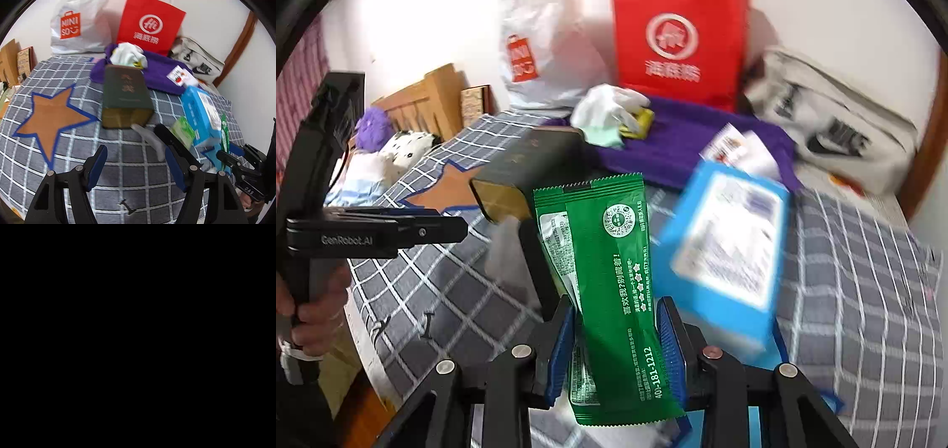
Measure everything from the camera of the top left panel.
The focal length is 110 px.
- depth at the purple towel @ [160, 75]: 32.9cm
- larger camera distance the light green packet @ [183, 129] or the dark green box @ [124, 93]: The light green packet
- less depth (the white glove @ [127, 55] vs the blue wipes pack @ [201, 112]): The blue wipes pack
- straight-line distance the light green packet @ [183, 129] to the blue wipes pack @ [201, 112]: 6.0cm
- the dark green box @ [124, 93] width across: 7.4cm
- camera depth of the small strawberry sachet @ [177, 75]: 32.2cm
